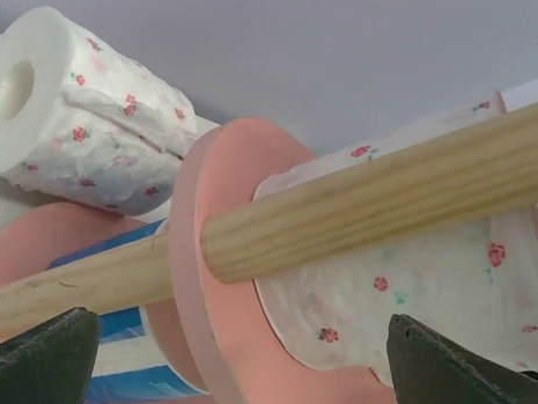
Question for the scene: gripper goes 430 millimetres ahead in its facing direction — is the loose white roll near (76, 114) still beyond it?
Nope.
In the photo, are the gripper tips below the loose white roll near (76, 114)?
Yep.
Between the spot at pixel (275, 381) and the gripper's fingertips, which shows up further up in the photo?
In the photo, the gripper's fingertips appear further up.
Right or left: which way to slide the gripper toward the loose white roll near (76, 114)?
I'm going with left.
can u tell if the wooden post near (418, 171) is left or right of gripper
Confirmed: right.
